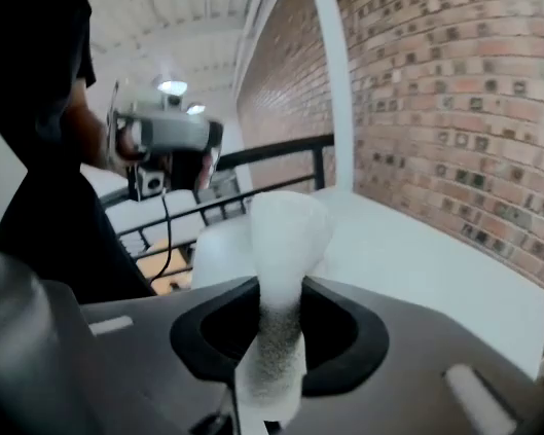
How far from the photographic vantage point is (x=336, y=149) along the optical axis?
677 millimetres

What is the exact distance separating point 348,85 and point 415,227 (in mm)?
632

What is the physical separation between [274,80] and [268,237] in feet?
6.466

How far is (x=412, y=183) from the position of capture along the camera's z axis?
1.586 feet

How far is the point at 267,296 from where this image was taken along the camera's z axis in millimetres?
103

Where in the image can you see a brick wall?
[471,97]

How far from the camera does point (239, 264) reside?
1.183 feet

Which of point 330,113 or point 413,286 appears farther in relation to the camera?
point 330,113

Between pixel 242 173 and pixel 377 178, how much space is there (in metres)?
4.712

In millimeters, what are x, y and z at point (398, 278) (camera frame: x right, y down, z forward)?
(227, 118, 224)

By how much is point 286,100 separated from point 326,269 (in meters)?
1.610

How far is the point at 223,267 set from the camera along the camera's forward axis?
0.362 meters

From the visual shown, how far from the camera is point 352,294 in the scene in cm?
7.5

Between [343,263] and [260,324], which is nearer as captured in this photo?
[260,324]

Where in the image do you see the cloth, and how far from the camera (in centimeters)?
[284,282], 10.3 centimeters

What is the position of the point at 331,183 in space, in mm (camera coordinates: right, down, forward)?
(445, -250, 1081)

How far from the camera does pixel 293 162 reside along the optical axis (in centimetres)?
163.7

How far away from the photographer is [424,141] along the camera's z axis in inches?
14.69

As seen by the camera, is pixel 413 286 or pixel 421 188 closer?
pixel 413 286
